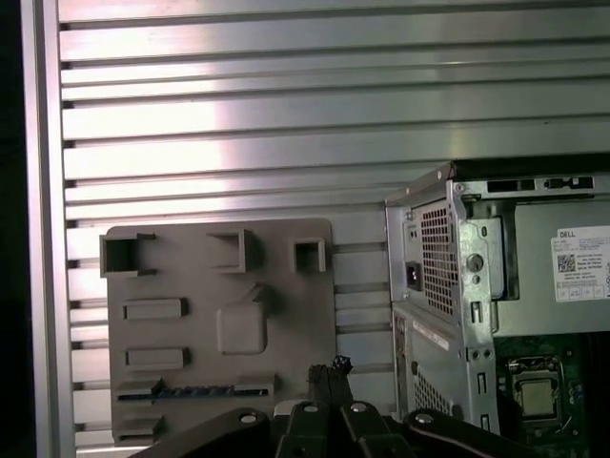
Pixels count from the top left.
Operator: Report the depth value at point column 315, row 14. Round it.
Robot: 0.38 meters
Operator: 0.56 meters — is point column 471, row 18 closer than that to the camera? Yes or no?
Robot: yes
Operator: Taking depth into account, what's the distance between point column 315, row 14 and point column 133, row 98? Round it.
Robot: 0.20 meters
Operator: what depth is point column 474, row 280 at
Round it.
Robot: 0.20 meters
